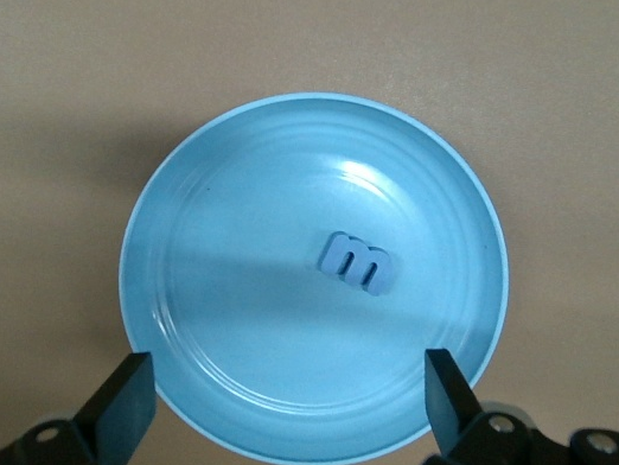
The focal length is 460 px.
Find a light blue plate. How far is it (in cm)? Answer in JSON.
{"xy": [313, 241], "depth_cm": 24.8}
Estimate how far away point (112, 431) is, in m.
0.118
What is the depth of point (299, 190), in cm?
24.4
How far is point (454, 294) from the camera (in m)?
0.249
